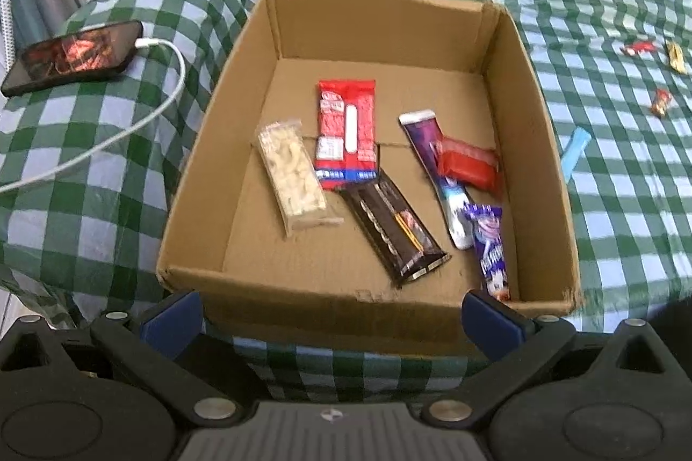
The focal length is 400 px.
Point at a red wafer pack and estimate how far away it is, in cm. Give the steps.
Location: (347, 102)
Endpoints: (319, 134), (374, 134)
Size in the image = 374 - 319 = 55 px
True size ~ 5.6 cm
Distance = focal length * true size / size in the image = 400 * 5.6 / 55 = 40.7 cm
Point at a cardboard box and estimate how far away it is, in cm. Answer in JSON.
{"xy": [454, 58], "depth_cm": 44.8}
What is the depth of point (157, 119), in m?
0.33
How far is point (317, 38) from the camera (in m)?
0.45
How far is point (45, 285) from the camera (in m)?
0.23
